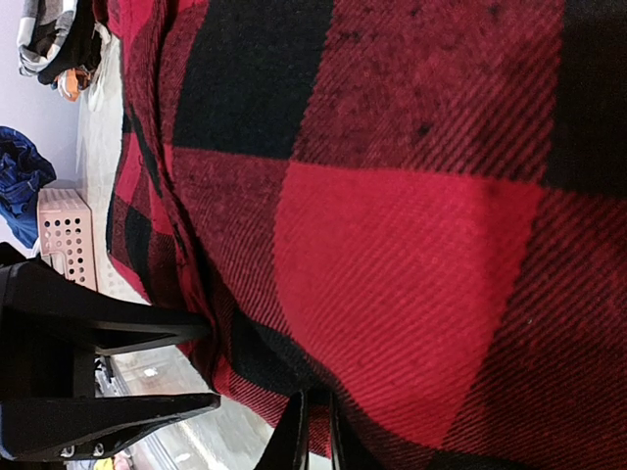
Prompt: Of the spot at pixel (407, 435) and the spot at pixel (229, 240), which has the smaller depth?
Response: the spot at pixel (407, 435)

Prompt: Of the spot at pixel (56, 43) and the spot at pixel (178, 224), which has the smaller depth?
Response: the spot at pixel (178, 224)

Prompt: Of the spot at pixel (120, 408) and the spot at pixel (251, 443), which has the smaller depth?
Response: the spot at pixel (120, 408)

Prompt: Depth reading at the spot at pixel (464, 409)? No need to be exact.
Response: 6 cm

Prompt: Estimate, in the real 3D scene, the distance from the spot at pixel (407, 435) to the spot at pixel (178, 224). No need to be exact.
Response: 9 cm

